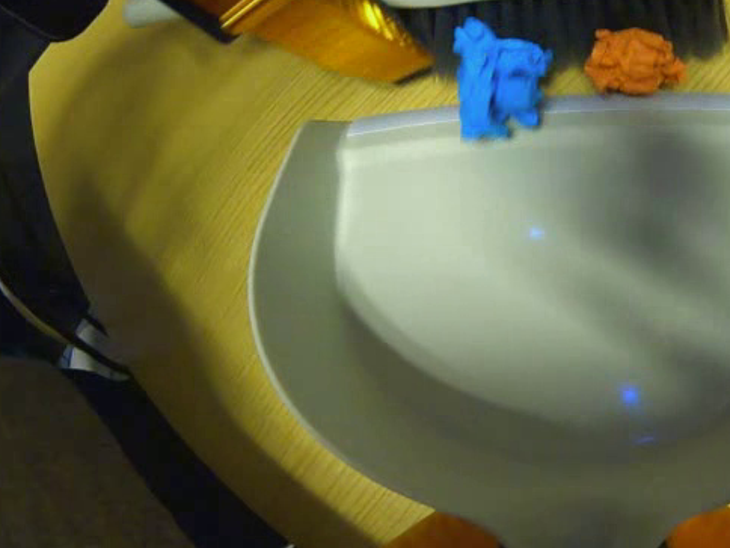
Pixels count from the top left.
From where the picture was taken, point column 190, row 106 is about 0.31 m away.
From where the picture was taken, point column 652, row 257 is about 0.15 m away.
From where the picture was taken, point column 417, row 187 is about 0.19 m away.
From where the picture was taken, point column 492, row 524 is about 0.11 m away.
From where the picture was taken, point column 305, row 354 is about 0.16 m away.
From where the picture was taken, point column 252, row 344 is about 0.24 m away.
